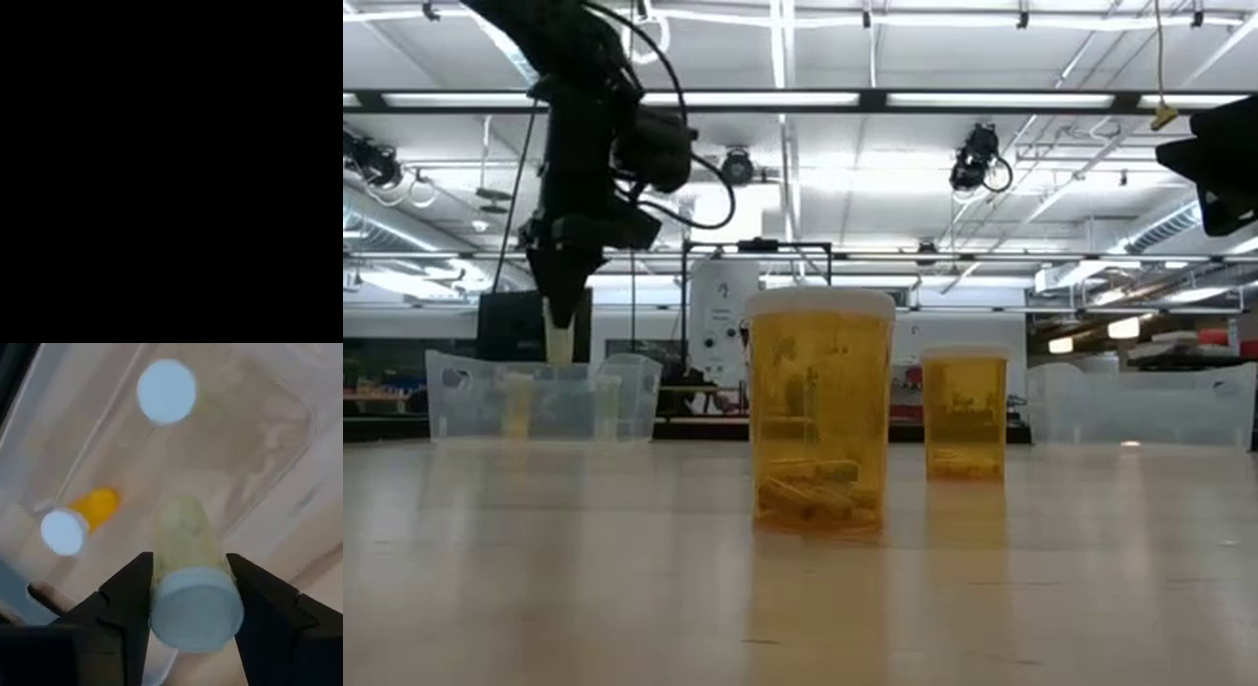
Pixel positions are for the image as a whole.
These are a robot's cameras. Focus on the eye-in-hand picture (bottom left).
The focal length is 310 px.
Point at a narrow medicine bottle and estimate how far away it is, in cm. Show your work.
Pixel: (187, 576)
Edge pixels: (154, 574), (233, 574)
Span in the image = 233 - 154 = 79 px
Physical span ≈ 2.2 cm
Depth = focal length × physical span / span in the image = 310 × 2.2 / 79 = 8.6 cm
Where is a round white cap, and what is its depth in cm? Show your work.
Pixel: (165, 391)
Edge pixels: (137, 391), (197, 391)
Span in the image = 197 - 137 = 60 px
Physical span ≈ 2.6 cm
Depth = focal length × physical span / span in the image = 310 × 2.6 / 60 = 13.4 cm
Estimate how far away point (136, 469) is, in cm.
21.8
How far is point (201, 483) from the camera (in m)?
0.211
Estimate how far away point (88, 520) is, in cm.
17.6
